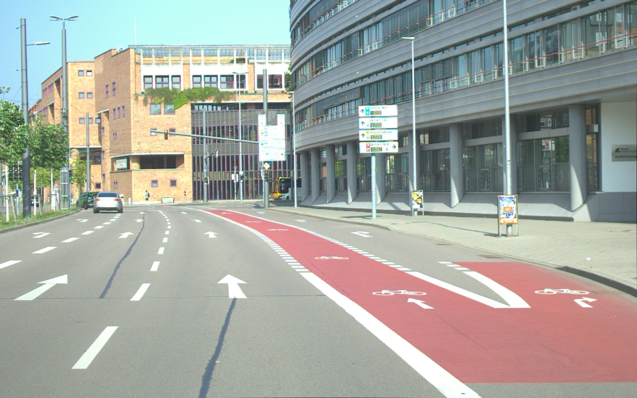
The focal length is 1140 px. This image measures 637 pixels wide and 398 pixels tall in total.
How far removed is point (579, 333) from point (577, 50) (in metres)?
30.1

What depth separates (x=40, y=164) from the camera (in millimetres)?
61874

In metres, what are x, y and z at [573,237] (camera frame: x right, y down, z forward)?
(7.14, 1.19, 31.51)

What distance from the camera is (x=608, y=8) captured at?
38617mm

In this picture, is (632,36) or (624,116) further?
(624,116)

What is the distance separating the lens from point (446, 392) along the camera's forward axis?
28.3 ft

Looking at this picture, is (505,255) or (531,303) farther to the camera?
(505,255)

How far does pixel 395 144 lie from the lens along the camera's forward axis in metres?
53.2

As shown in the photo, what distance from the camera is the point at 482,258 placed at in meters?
25.8

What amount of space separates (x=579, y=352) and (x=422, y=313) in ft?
11.8

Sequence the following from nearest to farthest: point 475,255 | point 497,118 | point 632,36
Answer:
point 475,255
point 632,36
point 497,118

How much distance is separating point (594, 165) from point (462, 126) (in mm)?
12282

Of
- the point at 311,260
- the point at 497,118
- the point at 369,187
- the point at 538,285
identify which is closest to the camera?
the point at 538,285

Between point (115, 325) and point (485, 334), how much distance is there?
13.6ft

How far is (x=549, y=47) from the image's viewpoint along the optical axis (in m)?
43.0

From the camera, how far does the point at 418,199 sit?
2373 inches

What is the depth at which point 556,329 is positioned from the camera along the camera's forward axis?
41.6ft

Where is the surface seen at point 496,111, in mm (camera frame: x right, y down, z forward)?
(7609, -3522, 48093)

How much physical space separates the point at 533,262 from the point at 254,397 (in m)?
16.6

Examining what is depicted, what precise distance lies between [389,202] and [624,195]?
80.4 feet

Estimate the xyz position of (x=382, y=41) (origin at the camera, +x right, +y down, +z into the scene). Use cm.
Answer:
(370, -853, 6349)

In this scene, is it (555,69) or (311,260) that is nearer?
(311,260)

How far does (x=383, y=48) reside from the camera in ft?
210
